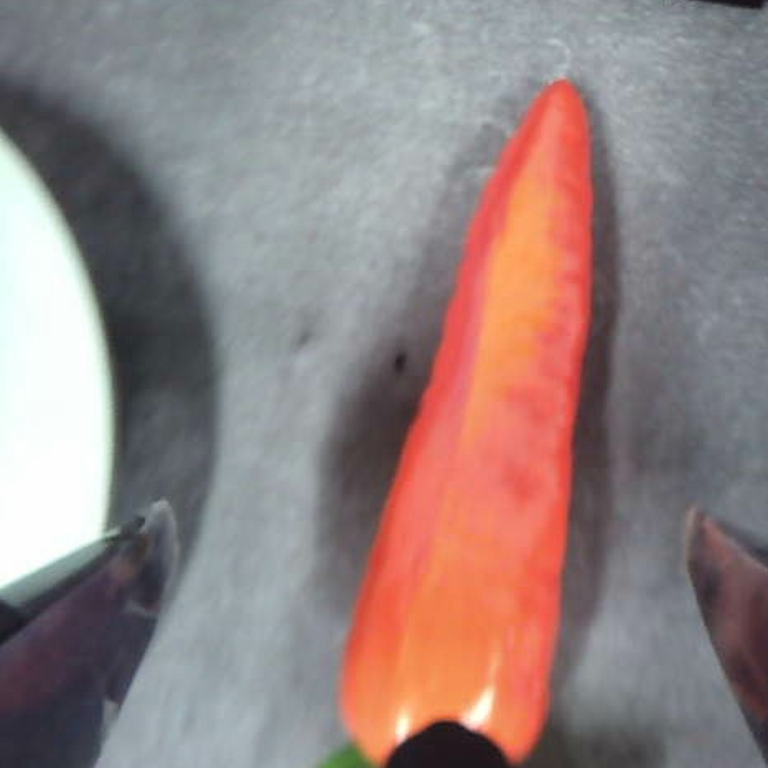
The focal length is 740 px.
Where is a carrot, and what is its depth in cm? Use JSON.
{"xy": [490, 457], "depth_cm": 13.8}
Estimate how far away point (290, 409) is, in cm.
17.5
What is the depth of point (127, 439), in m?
0.18
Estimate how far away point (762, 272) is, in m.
0.16
